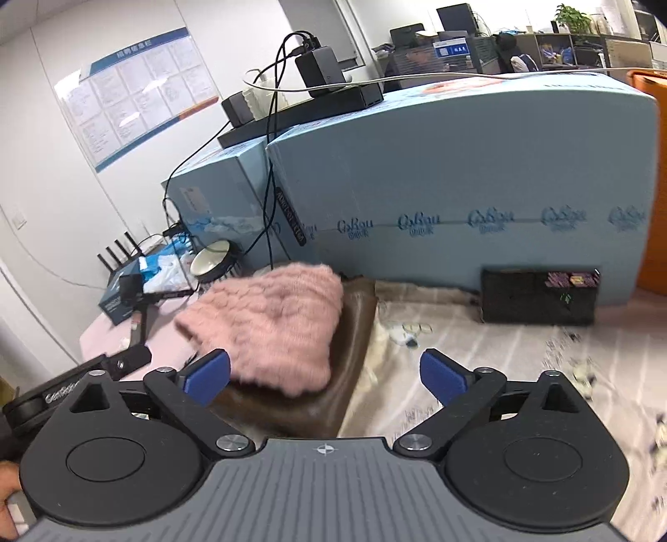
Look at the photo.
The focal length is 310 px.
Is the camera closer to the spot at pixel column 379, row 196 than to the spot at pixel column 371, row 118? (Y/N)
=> N
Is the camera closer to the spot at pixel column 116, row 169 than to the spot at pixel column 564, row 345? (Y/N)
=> N
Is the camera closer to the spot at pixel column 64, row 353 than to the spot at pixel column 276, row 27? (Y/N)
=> Y
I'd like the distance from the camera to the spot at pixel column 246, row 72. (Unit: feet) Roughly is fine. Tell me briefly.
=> Roughly 7 feet from the viewpoint.
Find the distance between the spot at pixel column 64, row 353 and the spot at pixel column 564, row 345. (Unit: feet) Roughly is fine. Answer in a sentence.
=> It comes to 7 feet.
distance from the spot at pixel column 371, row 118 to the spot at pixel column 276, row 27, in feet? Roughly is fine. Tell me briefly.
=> Best guess: 10 feet.
